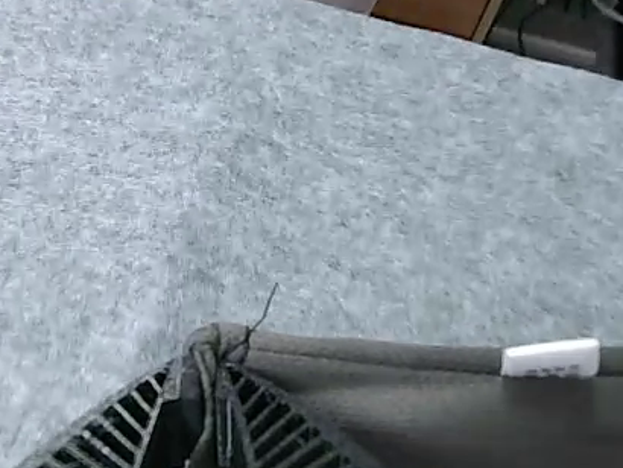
Point 348,37 closer than point 175,213?
Answer:
no
What is the distance between the camera and point 211,132? Use cm.
Answer:
roughly 30.8 centimetres
Q: distance between point 175,213 and point 348,37? Use cm.
Answer:
roughly 13.2 centimetres
What's the distance to point 521,278 from the camera position? Use cm.
Answer:
roughly 28.4 centimetres
Taking depth into account, what's the distance between point 521,278 and point 111,242? Use cm.
Answer:
roughly 16.4 centimetres
